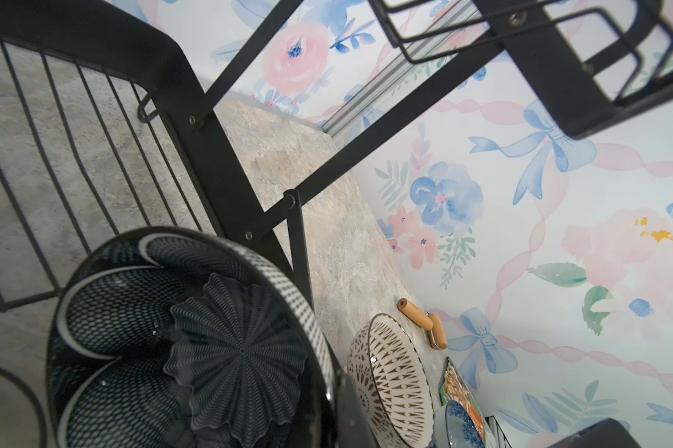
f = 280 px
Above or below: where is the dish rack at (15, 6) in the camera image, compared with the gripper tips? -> Above.
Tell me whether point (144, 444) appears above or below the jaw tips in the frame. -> Below.
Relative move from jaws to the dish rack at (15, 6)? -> Left by 170 millimeters, up by 118 millimeters and forward by 125 millimeters.
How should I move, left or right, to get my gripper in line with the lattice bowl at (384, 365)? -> Right.
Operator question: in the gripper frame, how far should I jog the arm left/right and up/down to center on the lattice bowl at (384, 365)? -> Right by 62 millimeters and down by 189 millimeters.
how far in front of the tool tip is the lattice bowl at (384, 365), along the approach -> Approximately 157 millimeters.
